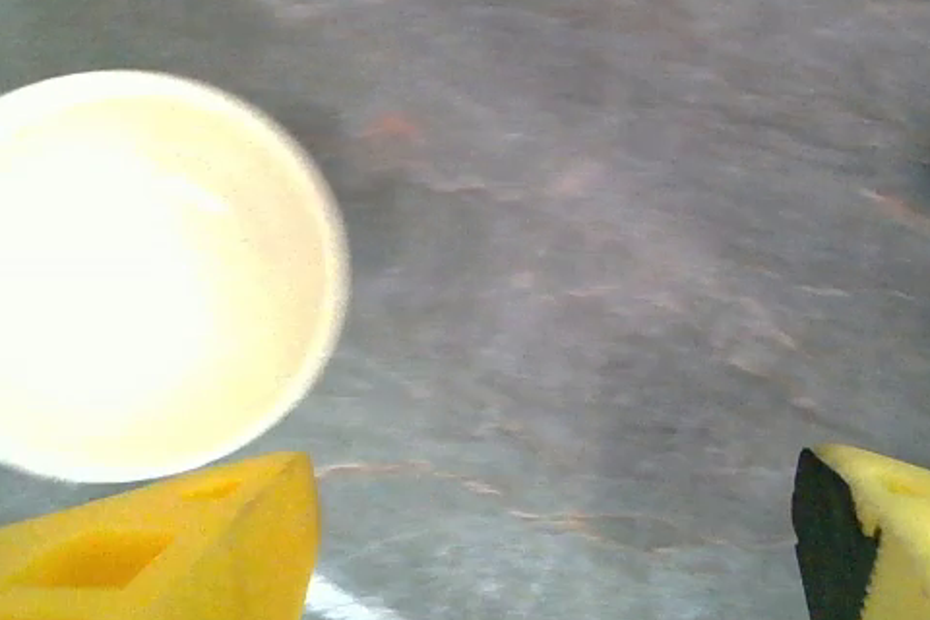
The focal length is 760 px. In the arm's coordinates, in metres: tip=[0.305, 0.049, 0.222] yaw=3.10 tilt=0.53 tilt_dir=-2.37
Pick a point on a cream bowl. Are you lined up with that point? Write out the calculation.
Cream bowl: at (128, 272)
Where the gripper would land: (354, 265)
Error right in the picture ≈ -0.074 m
Error up in the picture ≈ 0.005 m
Picture right, in the arm's axes = (cos(yaw), sin(yaw)) = (cos(3.10), sin(3.10)) = (-0.999, 0.042)
Picture up, in the arm's axes = (-sin(yaw), cos(yaw)) = (-0.042, -0.999)
Move = error right * picture right + error up * picture up = -0.074 * (-0.999, 0.042) + 0.005 * (-0.042, -0.999) = (0.074, -0.008) m
New position = tip + move = (0.305, 0.049) + (0.074, -0.008) = (0.379, 0.041) m
Distance to move = sqrt(0.074^2 + (-0.008)^2) = 0.074 m
Lined up (within 0.02 m)? 0.074 >= 0.02, so no
